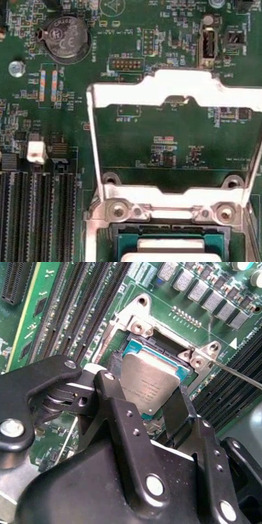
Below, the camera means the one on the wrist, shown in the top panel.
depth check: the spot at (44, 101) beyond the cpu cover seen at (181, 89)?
yep
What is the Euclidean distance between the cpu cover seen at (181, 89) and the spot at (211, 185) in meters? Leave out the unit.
0.061
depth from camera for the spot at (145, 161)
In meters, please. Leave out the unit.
0.165
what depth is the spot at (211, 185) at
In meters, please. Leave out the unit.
0.162
